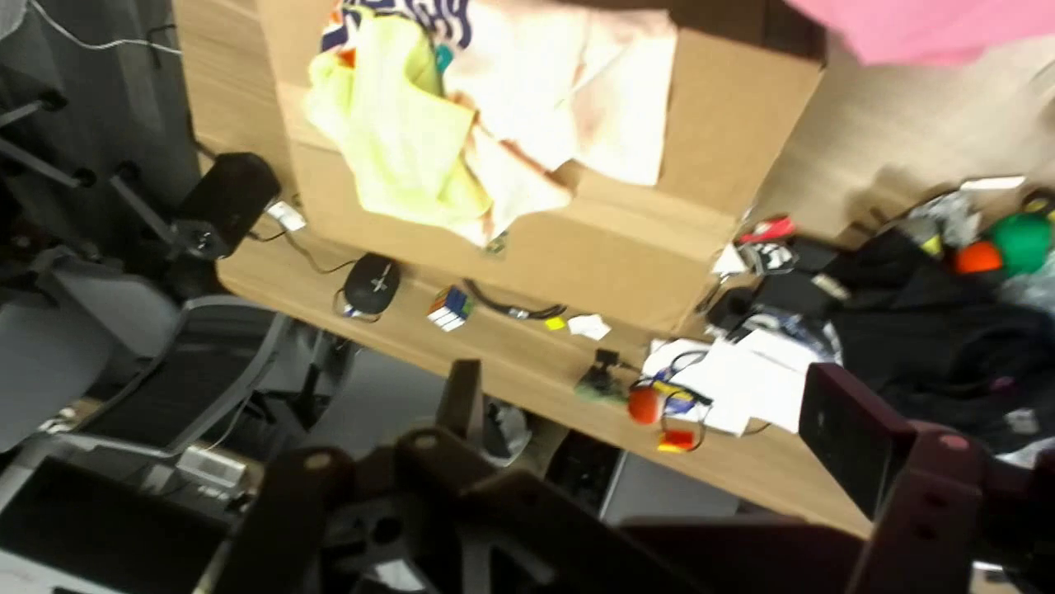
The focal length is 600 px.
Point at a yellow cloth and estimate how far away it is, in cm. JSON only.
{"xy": [379, 108], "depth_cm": 50.0}
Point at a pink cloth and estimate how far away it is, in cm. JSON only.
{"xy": [910, 31], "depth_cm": 30.5}
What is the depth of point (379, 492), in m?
0.110
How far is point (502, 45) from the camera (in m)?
0.427
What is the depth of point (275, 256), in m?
1.291
